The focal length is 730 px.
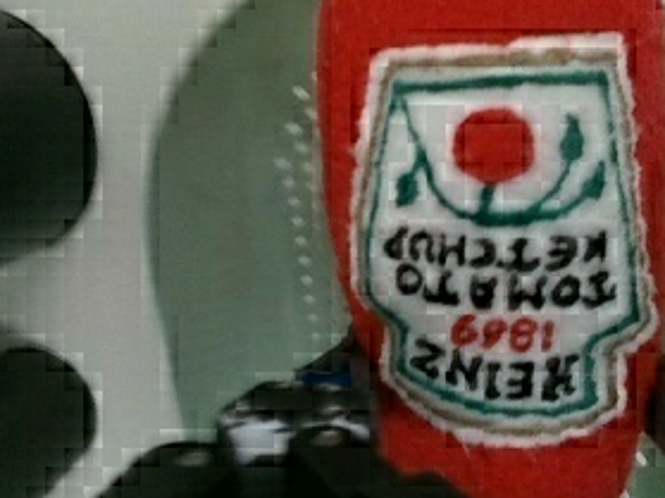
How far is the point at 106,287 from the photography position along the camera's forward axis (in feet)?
0.803

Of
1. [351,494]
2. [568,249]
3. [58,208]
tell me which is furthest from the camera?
[58,208]

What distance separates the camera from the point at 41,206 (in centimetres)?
22.1

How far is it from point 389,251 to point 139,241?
0.133 meters

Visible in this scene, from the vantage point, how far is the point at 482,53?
0.407 feet

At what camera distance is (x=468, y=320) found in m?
0.132

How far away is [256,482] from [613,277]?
71mm

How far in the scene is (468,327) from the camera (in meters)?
0.132

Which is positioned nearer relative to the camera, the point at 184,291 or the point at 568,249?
the point at 568,249

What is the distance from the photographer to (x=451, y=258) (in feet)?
0.428

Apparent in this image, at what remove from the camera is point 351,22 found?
127 mm

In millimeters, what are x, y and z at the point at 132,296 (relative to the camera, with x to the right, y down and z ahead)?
(-66, 16, 245)

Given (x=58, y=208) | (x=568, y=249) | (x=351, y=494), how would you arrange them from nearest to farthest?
(x=351, y=494), (x=568, y=249), (x=58, y=208)

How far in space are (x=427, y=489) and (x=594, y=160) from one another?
68mm

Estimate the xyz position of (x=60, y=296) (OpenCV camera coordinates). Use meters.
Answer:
(-0.089, 0.016, 0.245)

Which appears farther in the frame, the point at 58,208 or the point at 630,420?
the point at 58,208

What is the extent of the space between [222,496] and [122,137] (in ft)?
0.548

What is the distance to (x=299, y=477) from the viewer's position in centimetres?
10.6

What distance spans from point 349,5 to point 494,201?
0.042 m

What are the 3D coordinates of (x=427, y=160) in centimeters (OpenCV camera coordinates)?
(1.7, -1.5, 12.8)

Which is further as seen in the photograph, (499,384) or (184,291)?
(184,291)

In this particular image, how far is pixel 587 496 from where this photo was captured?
137mm

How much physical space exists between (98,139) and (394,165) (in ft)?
0.466
